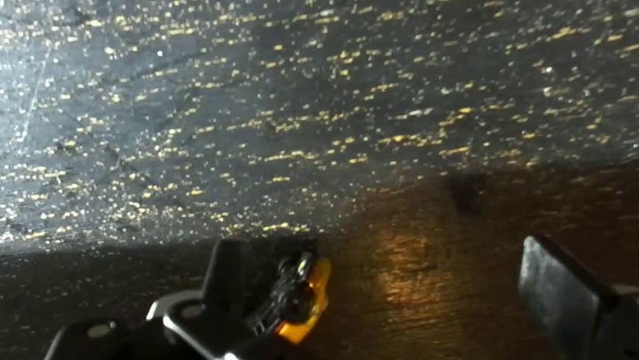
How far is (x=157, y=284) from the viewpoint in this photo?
189 mm

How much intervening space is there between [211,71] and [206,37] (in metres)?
0.011

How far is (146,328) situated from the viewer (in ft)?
0.374

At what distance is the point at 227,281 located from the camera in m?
0.128

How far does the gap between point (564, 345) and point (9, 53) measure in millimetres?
185

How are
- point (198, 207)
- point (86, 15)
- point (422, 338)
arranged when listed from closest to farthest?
point (86, 15)
point (198, 207)
point (422, 338)

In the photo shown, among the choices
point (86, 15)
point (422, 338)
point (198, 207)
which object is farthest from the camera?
point (422, 338)

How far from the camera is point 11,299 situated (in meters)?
0.186

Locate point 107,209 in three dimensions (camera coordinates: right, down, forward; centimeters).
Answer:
(-7.5, 1.0, 18.0)

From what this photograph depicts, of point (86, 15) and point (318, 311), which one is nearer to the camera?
point (86, 15)

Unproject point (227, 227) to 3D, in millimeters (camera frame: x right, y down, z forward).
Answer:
(-33, 17, 186)

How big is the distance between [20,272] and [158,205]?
0.058 m

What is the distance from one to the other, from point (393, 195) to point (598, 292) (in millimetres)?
75

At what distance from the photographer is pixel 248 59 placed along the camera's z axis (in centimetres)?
17.1

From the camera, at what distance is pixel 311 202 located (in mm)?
186

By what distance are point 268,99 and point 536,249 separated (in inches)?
3.73

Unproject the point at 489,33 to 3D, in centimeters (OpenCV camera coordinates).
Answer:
(5.5, -4.8, 17.6)

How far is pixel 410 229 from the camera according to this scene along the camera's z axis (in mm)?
193

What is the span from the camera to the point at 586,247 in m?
0.201

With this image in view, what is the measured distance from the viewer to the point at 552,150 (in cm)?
18.9

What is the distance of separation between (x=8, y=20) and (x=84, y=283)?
0.306 feet

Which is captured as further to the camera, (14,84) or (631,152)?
(631,152)
